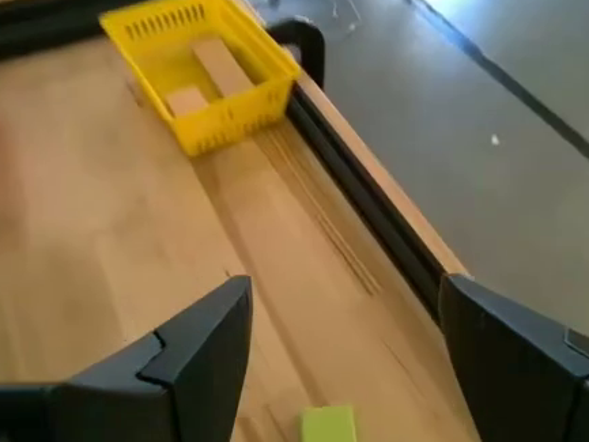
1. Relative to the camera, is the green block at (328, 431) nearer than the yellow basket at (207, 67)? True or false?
true
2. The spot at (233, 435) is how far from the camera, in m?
about 0.251 m
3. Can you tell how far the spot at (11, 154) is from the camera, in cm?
about 36.5 cm
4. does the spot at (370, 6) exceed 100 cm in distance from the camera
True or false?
true
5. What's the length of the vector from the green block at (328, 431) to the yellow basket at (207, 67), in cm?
about 32.1 cm
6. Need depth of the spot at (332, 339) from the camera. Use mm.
about 283 mm
